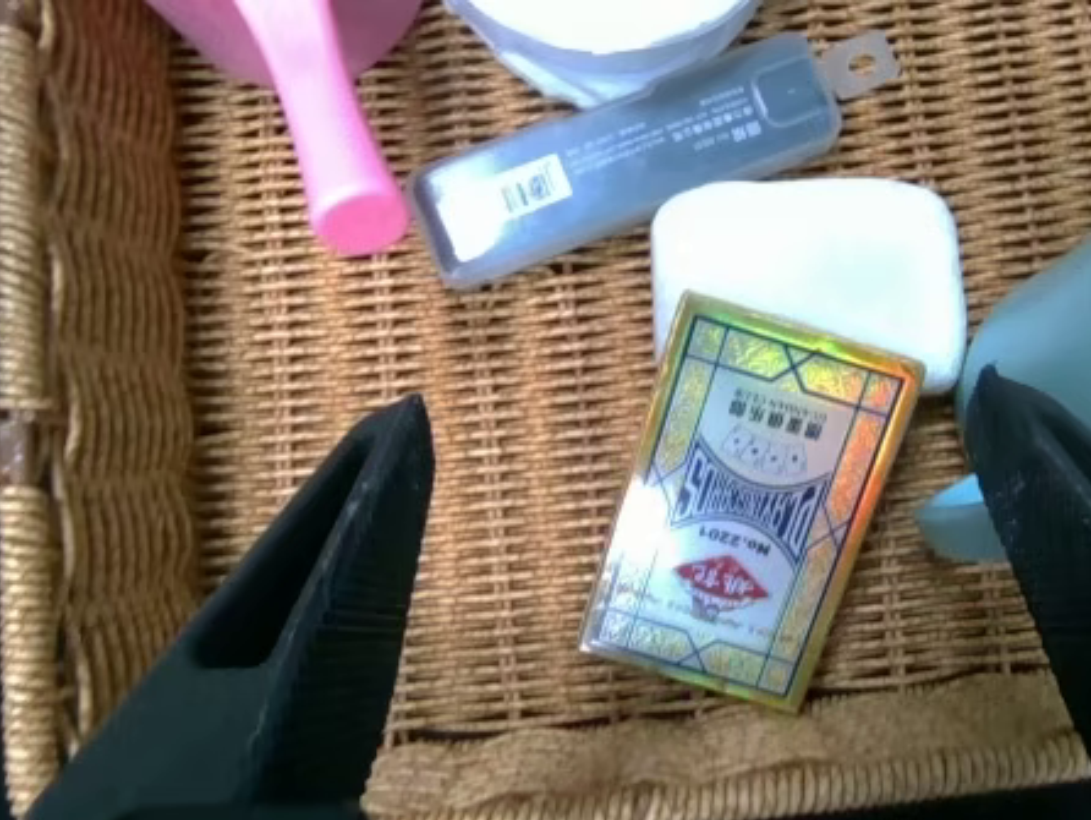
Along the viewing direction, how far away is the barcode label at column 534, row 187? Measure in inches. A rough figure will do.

approx. 9 inches

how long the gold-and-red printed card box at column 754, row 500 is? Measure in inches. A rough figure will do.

approx. 4 inches

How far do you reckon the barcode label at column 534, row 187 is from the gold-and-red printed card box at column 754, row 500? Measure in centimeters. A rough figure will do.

approx. 11 centimeters

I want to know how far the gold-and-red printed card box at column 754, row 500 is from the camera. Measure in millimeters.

approx. 211 millimeters

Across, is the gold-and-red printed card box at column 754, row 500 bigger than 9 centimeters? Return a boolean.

false

